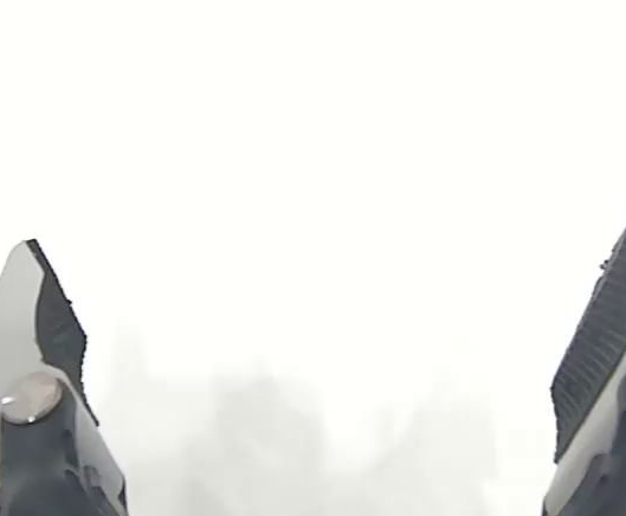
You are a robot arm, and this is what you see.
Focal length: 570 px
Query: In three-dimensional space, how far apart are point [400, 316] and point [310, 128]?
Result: The distance is about 8.9 centimetres.
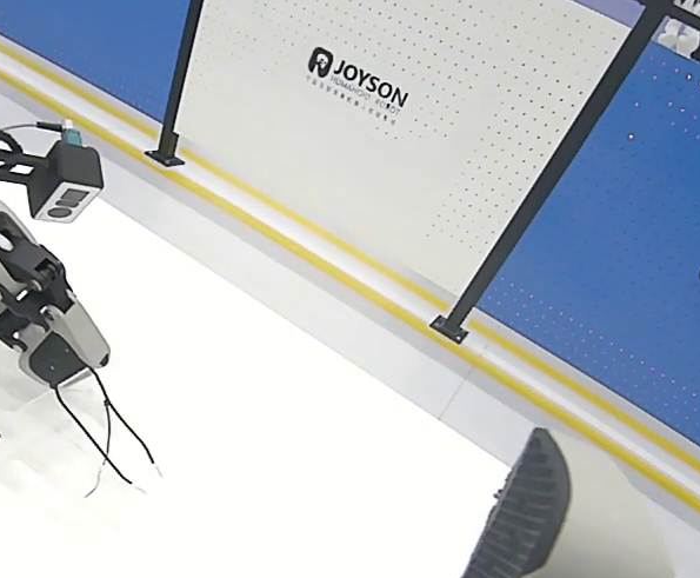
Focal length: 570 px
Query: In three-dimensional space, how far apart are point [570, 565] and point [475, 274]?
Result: The distance is about 194.7 centimetres.
